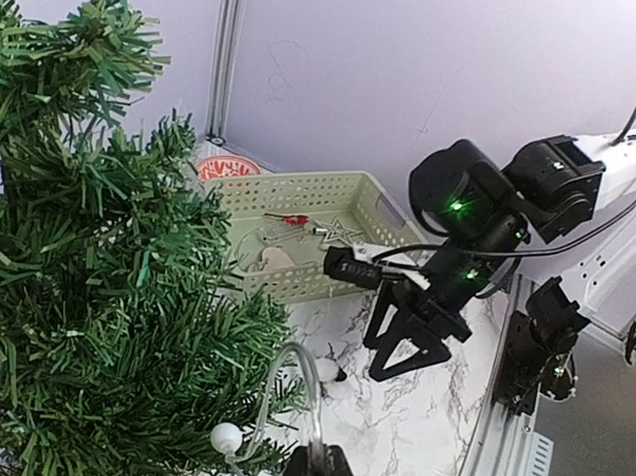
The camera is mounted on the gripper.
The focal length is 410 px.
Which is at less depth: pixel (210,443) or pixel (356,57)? Pixel (210,443).
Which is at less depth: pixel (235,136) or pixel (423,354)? Pixel (423,354).
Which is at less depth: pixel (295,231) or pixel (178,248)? Pixel (178,248).
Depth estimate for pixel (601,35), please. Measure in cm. Roughly 47.4cm.
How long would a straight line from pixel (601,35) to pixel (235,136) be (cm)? Roughly 77.2cm.
